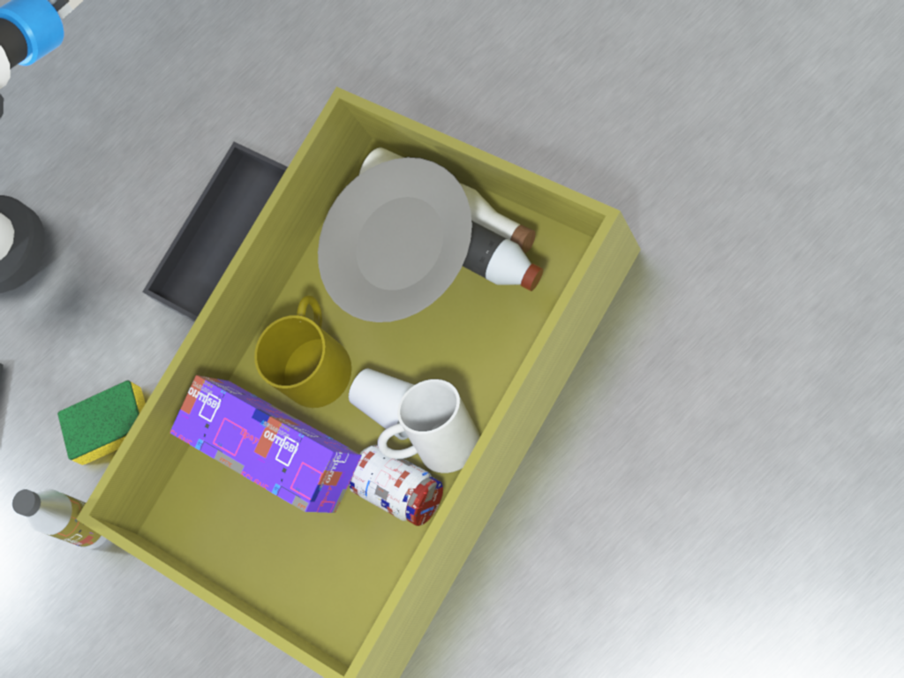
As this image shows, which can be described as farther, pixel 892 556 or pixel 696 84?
pixel 696 84

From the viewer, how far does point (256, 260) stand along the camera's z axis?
73.93 inches

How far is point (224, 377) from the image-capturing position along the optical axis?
6.328 feet

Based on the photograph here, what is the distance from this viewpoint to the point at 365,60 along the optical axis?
2029mm

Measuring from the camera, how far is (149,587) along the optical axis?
188.9cm

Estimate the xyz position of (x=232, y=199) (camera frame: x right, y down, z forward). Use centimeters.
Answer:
(-28.5, -18.1, 202.1)

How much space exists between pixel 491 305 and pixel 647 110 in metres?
0.303

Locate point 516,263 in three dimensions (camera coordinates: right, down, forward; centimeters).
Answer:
(7.4, -8.7, 179.1)

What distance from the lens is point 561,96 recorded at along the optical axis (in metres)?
1.925

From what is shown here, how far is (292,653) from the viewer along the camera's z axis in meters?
1.678

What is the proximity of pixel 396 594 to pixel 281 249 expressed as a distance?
482mm

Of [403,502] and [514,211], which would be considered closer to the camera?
[403,502]

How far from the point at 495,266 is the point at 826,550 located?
484 millimetres

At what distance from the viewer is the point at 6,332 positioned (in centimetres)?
206.8

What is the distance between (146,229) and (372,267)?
385 millimetres

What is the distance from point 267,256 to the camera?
1.893 metres

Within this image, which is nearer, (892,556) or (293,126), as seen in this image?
(892,556)
